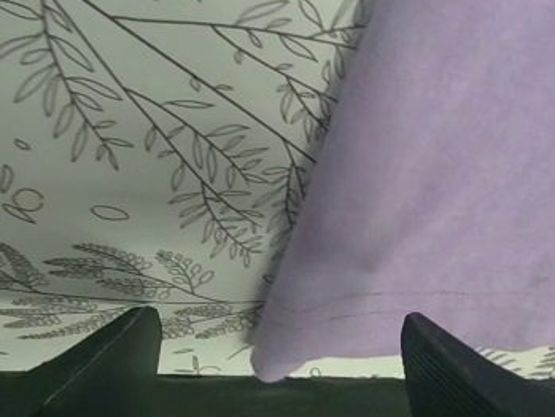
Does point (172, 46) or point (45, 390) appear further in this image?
point (172, 46)

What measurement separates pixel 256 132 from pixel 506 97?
0.178 feet

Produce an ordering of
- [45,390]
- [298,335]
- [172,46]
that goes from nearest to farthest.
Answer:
1. [45,390]
2. [172,46]
3. [298,335]

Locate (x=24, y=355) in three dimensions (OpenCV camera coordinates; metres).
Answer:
(-0.066, 0.039, 0.161)

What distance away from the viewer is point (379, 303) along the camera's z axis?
172mm

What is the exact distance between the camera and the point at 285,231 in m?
0.150

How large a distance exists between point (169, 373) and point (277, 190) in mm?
76

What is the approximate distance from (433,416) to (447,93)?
0.065 metres

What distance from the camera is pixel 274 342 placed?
17.1 centimetres

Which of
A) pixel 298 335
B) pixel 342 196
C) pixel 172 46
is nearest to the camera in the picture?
pixel 172 46

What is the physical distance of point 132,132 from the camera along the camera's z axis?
0.120 metres

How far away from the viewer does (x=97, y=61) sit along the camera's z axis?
0.108 m

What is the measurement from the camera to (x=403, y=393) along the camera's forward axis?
0.229 meters

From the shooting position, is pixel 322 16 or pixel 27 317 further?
pixel 27 317

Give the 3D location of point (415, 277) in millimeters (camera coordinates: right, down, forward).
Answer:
(38, 19, 168)

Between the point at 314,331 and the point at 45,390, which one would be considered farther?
the point at 314,331

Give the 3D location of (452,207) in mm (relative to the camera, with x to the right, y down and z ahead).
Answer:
(43, 0, 152)

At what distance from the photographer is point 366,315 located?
0.570ft

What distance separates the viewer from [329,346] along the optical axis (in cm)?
17.9

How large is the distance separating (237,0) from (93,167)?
0.143 feet

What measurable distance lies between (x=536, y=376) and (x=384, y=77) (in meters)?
0.172

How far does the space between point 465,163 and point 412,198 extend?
0.047ft

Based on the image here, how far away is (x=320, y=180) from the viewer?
0.139m
